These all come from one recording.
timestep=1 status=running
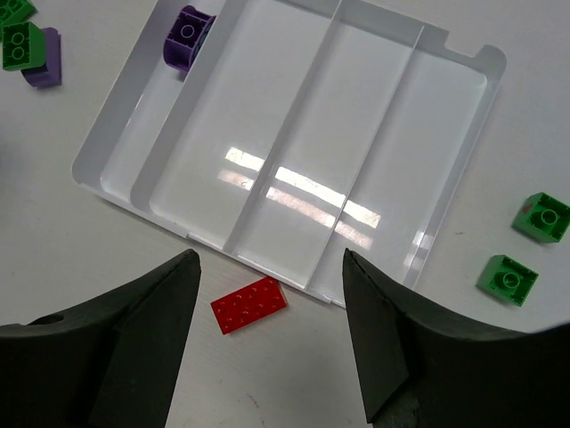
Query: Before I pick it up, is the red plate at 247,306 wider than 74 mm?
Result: No.
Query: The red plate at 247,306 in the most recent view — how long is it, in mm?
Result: Approximately 65 mm.
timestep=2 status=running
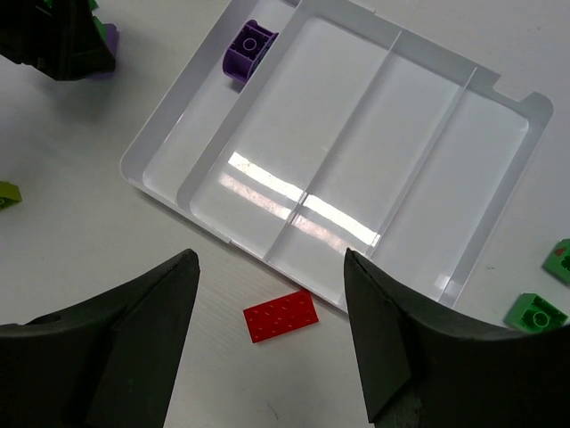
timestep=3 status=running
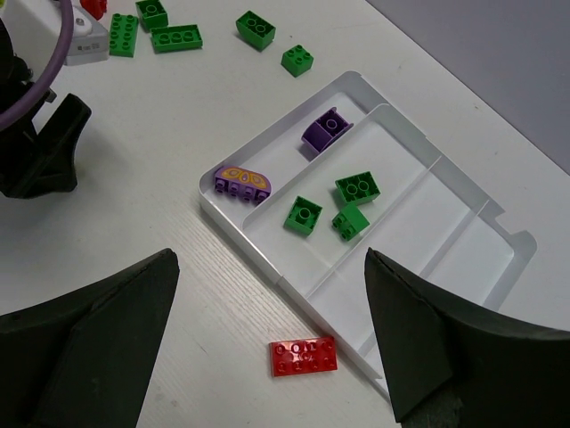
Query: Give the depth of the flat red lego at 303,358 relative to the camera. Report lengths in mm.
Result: About 340 mm.
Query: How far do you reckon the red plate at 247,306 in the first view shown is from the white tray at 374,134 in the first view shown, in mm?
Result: Best guess: 201 mm.
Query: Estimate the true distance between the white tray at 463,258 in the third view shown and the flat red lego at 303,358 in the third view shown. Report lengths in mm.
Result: approx 241 mm
